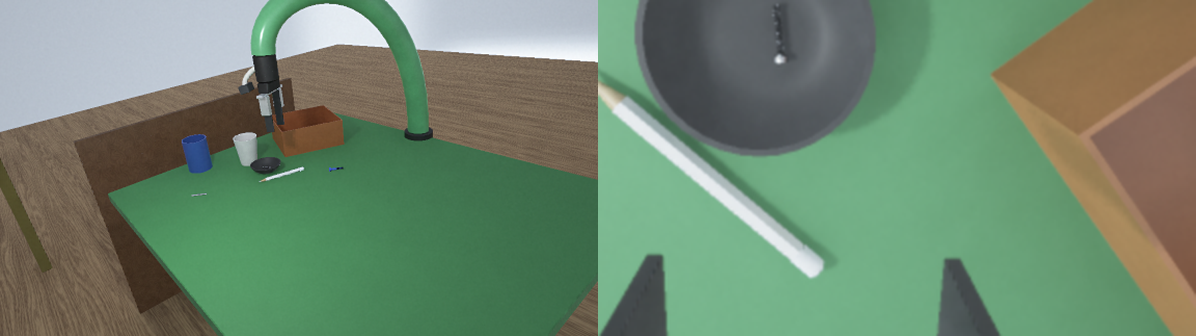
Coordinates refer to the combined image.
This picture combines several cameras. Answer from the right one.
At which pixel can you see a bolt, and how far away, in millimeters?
(779, 37), 216 millimeters

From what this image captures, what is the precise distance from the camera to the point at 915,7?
227mm

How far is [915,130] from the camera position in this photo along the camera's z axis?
0.813 ft

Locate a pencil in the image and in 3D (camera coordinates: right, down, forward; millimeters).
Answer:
(708, 176), at (-85, 4, 233)

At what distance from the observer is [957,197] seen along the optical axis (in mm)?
263

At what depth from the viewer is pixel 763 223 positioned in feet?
0.803

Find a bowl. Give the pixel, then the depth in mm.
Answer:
(735, 41), 217 mm

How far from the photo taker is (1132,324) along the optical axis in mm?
303

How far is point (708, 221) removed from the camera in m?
0.251
